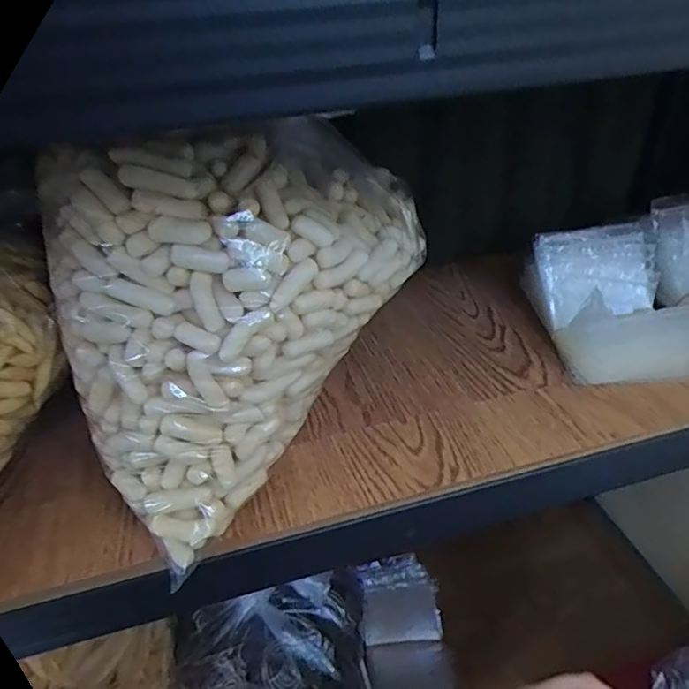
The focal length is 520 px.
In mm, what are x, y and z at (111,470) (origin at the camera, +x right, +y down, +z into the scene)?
(-147, 80, 327)

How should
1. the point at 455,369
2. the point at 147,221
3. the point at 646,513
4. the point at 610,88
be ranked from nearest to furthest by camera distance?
1. the point at 147,221
2. the point at 455,369
3. the point at 610,88
4. the point at 646,513

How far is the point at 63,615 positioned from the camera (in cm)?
31.4

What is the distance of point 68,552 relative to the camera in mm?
330

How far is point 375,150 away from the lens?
18.59 inches

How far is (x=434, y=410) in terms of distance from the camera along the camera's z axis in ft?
1.37

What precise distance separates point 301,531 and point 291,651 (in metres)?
0.30

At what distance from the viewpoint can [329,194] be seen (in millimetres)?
339

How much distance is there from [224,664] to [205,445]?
1.163 ft

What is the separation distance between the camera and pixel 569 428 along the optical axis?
39.1 centimetres

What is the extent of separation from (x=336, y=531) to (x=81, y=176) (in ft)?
0.85

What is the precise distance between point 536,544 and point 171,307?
30.04 inches

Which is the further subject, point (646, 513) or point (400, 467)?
point (646, 513)

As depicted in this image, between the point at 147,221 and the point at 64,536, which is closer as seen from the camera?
the point at 147,221

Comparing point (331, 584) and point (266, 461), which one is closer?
point (266, 461)

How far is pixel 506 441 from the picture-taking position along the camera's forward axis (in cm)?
38.1

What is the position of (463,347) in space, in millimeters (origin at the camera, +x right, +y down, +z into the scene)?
(112, 3, 487)

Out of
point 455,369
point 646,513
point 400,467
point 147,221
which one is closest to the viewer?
point 147,221

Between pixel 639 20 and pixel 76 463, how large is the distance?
1.404ft

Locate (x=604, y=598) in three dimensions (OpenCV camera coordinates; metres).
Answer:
(0.399, 0.389, 0.791)

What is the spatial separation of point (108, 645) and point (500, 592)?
22.12 inches

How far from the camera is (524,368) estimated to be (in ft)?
1.49

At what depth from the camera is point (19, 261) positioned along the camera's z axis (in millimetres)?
364
